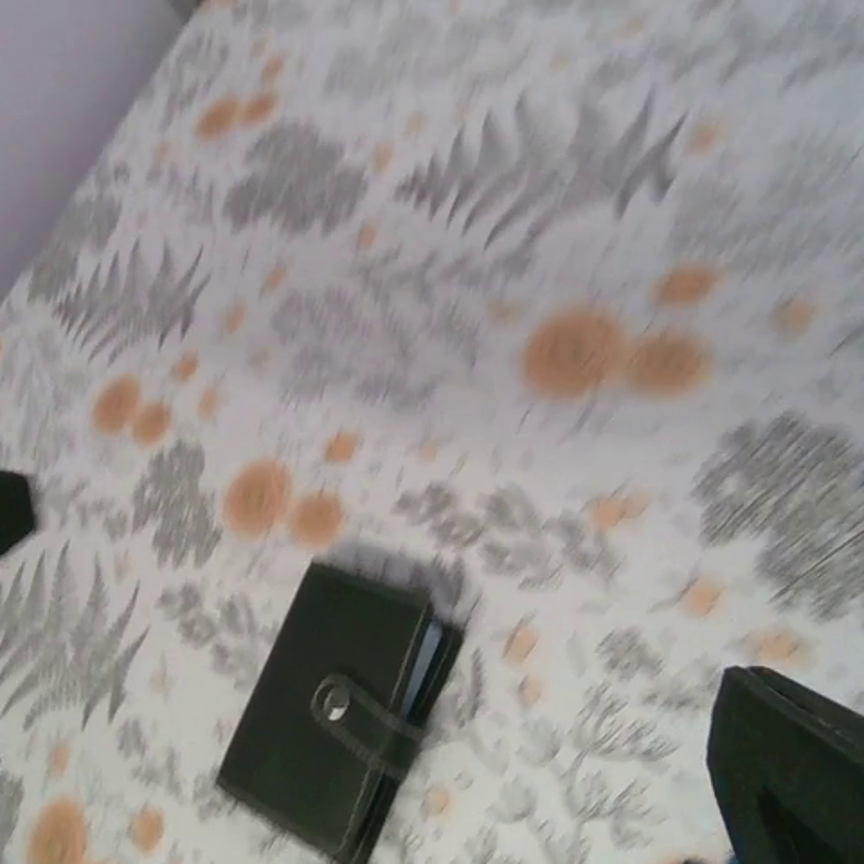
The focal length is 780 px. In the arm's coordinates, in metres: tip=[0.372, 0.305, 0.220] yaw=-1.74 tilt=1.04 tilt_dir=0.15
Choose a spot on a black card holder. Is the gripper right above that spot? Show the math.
Black card holder: at (326, 738)
Spot straight below the gripper: (672, 815)
Error right in the image: about -0.121 m
Error up in the image: about 0.030 m
Image right, in the arm's axes = (cos(yaw), sin(yaw)) = (cos(-1.74), sin(-1.74)) = (-0.168, -0.986)
Image up, in the arm's axes = (-sin(yaw), cos(yaw)) = (0.986, -0.168)
Move = error right * image right + error up * image up = -0.121 * (-0.168, -0.986) + 0.030 * (0.986, -0.168) = (0.050, 0.114) m
Target = tip + move = (0.372, 0.305) + (0.050, 0.114) = (0.422, 0.419) m
Distance to move = sqrt(0.050^2 + 0.114^2) = 0.124 m
Lined up (within 0.02 m)? 0.124 >= 0.02, so no
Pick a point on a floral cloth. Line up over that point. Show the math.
Floral cloth: at (555, 305)
Spot straight below the gripper: (672, 815)
Error right in the image: about -0.011 m
Error up in the image: about 0.216 m
Image right, in the arm's axes = (cos(yaw), sin(yaw)) = (cos(-1.74), sin(-1.74)) = (-0.168, -0.986)
Image up, in the arm's axes = (-sin(yaw), cos(yaw)) = (0.986, -0.168)
Move = error right * image right + error up * image up = -0.011 * (-0.168, -0.986) + 0.216 * (0.986, -0.168) = (0.215, -0.025) m
Target = tip + move = (0.372, 0.305) + (0.215, -0.025) = (0.587, 0.280) m
Distance to move = sqrt(0.215^2 + (-0.025)^2) = 0.216 m
Lined up to begin with (within 0.02 m)? 0.216 >= 0.02, so no
